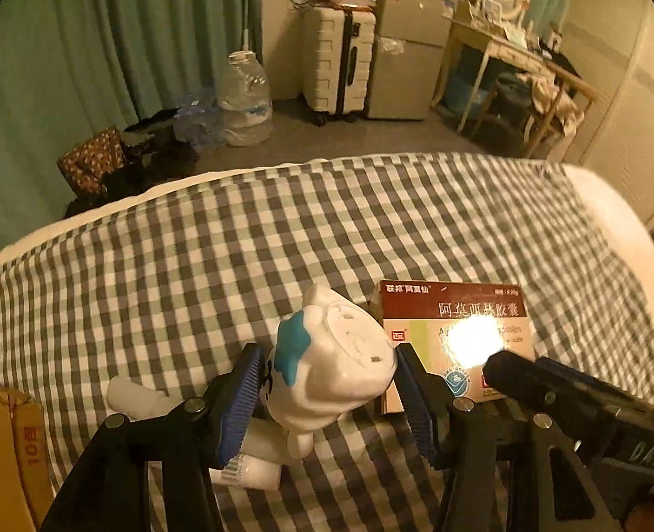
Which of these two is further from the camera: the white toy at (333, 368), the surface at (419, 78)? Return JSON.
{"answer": "surface at (419, 78)"}
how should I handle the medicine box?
Grip it lightly by its sides so the thin carton doesn't get crushed.
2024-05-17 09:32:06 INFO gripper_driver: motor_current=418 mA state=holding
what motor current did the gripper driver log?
418 mA
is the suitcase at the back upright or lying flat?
The suitcase is standing upright.
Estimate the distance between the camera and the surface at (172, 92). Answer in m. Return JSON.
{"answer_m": 1.297}
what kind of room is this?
A bedroom
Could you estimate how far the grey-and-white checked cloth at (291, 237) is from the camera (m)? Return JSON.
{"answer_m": 0.185}
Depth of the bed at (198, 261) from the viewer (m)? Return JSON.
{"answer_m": 0.174}
